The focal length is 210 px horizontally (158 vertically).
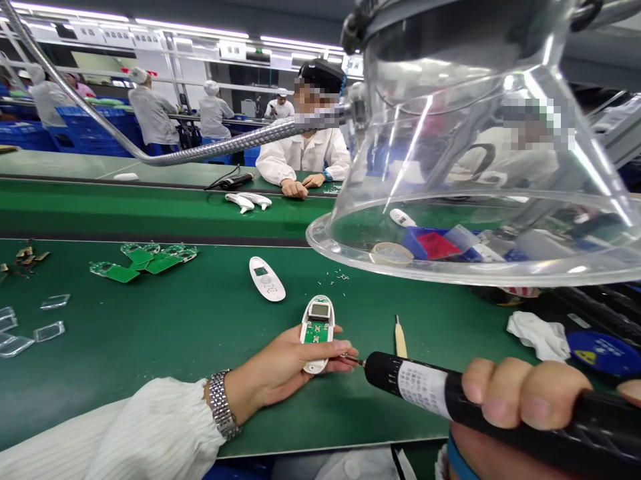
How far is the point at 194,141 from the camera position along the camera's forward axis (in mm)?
3341

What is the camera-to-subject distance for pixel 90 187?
1.640ft

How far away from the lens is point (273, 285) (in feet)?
1.133

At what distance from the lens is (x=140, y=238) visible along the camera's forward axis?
14.92 inches

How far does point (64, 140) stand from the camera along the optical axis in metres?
2.266

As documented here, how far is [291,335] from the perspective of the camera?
241 millimetres

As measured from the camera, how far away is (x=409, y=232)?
0.445 metres

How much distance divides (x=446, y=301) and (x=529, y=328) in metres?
0.107

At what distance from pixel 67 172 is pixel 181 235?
0.654 meters

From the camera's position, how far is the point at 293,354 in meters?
0.203

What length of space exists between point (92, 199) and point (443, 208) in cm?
109.1

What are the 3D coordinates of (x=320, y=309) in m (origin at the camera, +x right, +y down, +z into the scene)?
(-0.001, 0.122, 0.275)

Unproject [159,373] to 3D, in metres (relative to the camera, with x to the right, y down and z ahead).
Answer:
(-0.183, 0.202, 0.217)

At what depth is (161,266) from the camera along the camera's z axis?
1.078 feet

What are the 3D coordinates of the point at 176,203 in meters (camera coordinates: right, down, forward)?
(-0.413, -0.140, 0.558)
